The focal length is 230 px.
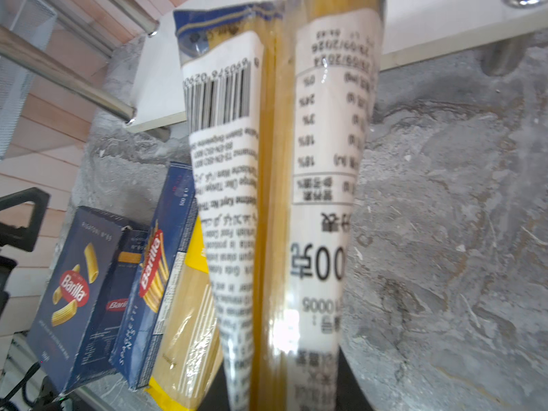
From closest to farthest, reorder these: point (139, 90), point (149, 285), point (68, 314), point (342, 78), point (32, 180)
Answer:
point (342, 78), point (149, 285), point (68, 314), point (139, 90), point (32, 180)

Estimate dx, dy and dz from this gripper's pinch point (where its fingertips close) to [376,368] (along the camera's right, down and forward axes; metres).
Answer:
(0.087, 0.081, 0.100)

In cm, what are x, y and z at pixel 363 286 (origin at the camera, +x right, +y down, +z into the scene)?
(8.4, 7.1, 21.4)

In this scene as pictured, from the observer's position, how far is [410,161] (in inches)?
8.55

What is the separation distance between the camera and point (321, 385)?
0.183 feet

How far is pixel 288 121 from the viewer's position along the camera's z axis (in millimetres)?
68

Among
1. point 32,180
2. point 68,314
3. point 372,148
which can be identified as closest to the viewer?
point 372,148

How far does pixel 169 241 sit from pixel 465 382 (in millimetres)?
316

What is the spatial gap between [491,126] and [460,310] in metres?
0.147

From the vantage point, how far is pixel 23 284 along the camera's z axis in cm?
55.7

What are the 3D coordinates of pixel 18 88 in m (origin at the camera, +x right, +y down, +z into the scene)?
(-0.516, -0.223, 0.465)

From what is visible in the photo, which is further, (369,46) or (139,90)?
(139,90)

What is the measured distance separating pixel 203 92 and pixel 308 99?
3.5cm

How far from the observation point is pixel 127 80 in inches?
22.08

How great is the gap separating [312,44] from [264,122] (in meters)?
0.025

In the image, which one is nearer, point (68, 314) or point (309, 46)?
point (309, 46)

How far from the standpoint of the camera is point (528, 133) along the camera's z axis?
180 millimetres

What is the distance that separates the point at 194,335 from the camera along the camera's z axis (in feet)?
0.860

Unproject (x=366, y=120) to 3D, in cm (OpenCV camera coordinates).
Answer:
(2.6, -2.3, 6.5)

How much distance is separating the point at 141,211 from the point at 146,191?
0.110 ft

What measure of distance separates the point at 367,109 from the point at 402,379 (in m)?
0.213

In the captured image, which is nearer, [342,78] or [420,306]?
[342,78]

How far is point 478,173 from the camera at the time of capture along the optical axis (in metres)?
0.190

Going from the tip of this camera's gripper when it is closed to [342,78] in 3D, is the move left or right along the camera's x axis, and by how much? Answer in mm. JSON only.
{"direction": "right", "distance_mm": 19}

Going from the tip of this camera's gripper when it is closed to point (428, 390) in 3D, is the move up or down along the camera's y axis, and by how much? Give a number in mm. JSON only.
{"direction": "down", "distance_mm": 84}

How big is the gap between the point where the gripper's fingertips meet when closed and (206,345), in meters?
0.201

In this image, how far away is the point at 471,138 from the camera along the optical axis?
19.8cm
